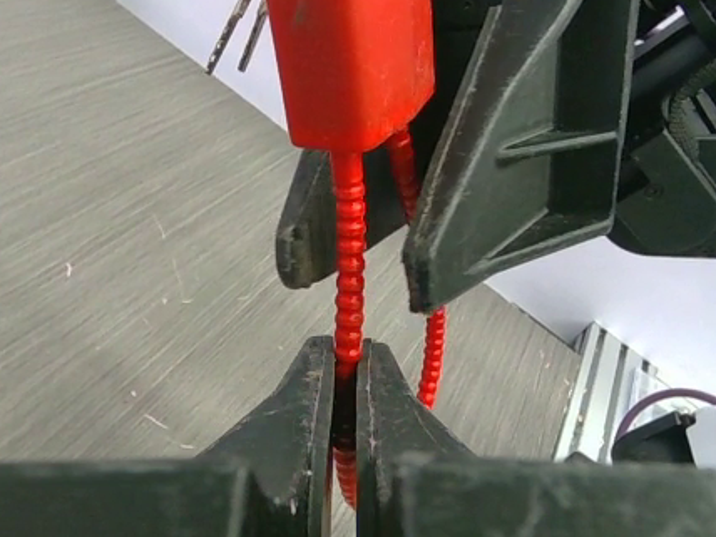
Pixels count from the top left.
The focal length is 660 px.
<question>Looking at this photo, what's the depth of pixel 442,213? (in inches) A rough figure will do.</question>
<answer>About 5 in</answer>
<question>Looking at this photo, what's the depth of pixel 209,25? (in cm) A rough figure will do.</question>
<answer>About 78 cm</answer>
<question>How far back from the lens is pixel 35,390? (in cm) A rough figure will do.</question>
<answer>About 41 cm</answer>
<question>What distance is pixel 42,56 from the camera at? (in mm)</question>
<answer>About 632 mm</answer>
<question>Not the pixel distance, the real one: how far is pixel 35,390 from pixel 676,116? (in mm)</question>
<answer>About 382 mm</answer>
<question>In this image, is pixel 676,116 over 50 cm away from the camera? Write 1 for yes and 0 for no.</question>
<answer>0</answer>
